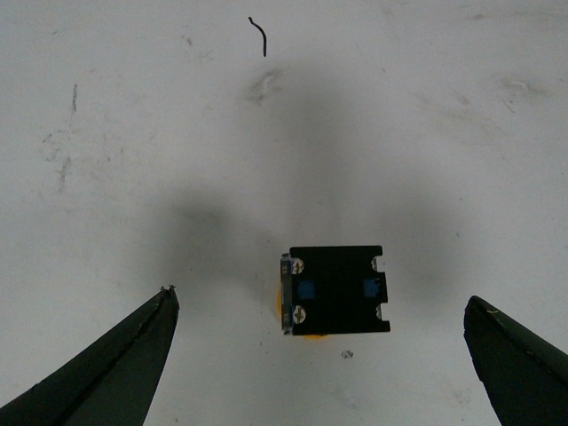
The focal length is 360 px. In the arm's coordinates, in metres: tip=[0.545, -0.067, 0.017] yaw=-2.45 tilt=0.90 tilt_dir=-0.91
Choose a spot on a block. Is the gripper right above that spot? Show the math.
Block: pixel (335, 291)
Where the gripper would land: (308, 300)
Gap right in the image ≈ 0.009 m
Gap up in the image ≈ 0.003 m
Image right, in the arm's axes = (cos(yaw), sin(yaw)) = (cos(-2.45), sin(-2.45)) = (-0.770, -0.638)
Image up, in the arm's axes = (-sin(yaw), cos(yaw)) = (0.638, -0.770)
Move = gap right × image right + gap up × image up = 0.009 × (-0.770, -0.638) + 0.003 × (0.638, -0.770) = (-0.005, -0.008) m
New position = tip + move = (0.545, -0.067) + (-0.005, -0.008) = (0.540, -0.075) m
Length of the move = √((-0.005)² + (-0.008)²) = 0.009 m
Lined up (within 0.02 m)? 0.009 < 0.02, so yes
